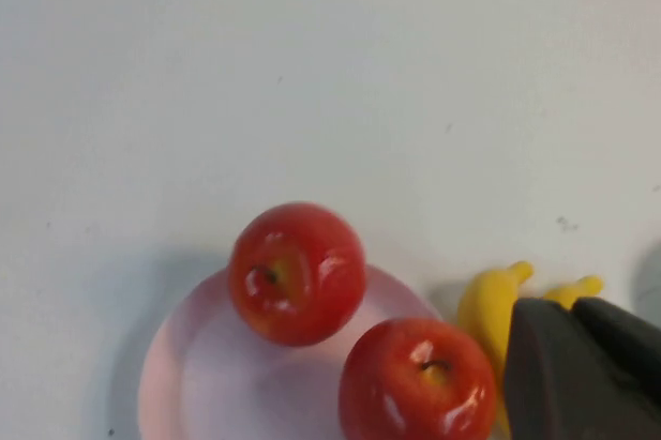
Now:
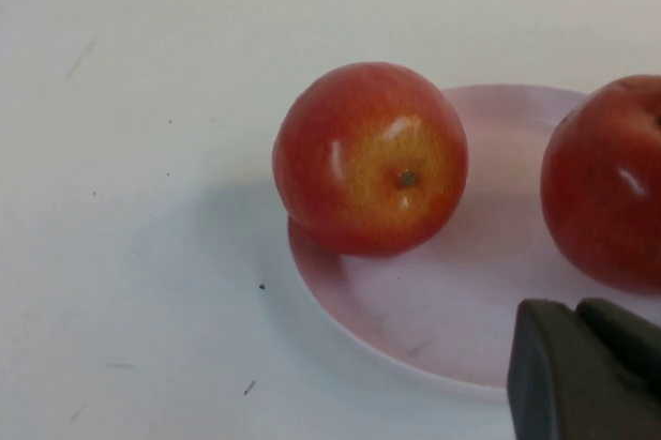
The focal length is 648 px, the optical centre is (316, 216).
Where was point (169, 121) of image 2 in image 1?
[54, 220]
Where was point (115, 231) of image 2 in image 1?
out of view
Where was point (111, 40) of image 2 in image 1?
[2, 107]
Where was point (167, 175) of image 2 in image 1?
[48, 282]
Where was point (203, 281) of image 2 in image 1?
[72, 403]
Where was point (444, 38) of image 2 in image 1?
[308, 171]
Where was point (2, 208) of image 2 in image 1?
out of view
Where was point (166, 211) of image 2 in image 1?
[44, 323]
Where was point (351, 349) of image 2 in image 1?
out of view
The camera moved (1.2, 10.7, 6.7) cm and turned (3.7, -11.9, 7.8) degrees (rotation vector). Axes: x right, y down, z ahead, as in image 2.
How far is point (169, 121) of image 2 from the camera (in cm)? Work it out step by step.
Match in image 1: (54, 220)
Lens distortion: small
With the camera's turn undone = (54, 220) rotated by (-3.7, 11.9, -7.8) degrees = (205, 285)
Shift in y = 285 - 121 = 164 px
Pixels from centre = 285 - 216 = 69 px
Depth = (focal length × move down - pixels from centre × move ahead) / shift = (648 × 10.7 - 69 × 6.7) / 164 = (6933.6 - 462.3) / 164 = 6471.3 / 164 = 39.5 cm
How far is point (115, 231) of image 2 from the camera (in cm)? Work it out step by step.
Match in image 1: out of view, so can't triangulate
Depth ≈ 33.2 cm
